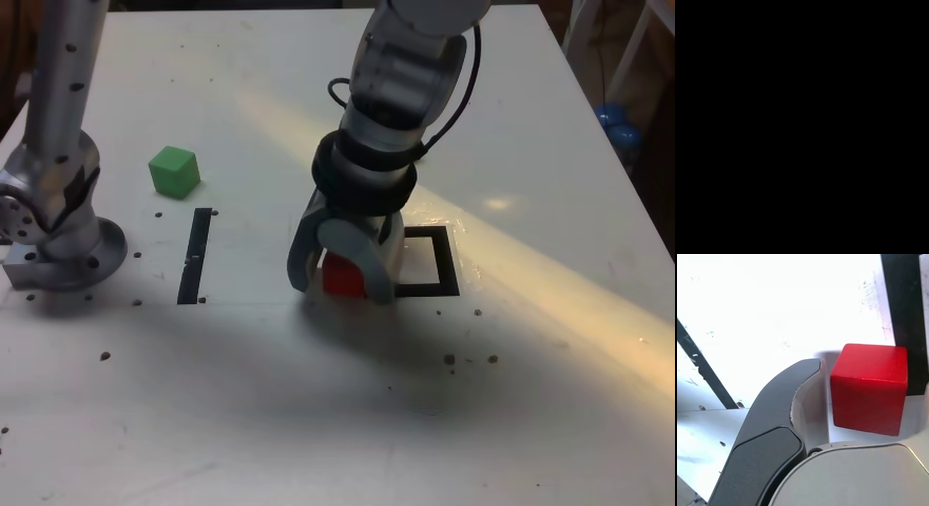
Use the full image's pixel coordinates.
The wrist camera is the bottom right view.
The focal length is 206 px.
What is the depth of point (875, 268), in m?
0.11
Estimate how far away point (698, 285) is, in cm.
15.1
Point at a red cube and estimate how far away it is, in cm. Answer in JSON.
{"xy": [868, 389], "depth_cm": 11.0}
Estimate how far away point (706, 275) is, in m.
0.14
